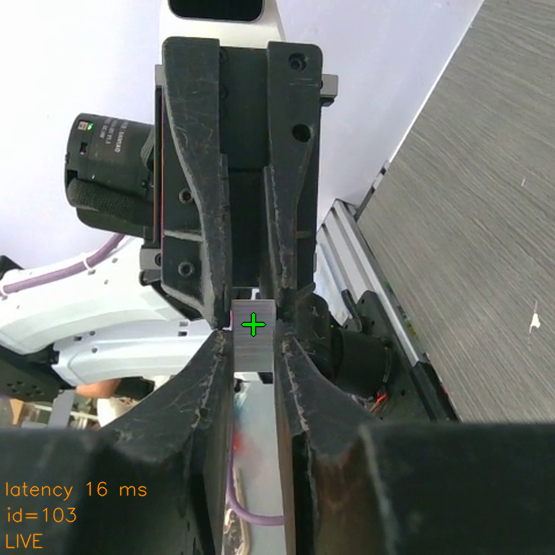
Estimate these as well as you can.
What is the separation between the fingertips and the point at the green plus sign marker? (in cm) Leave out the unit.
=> 1.1
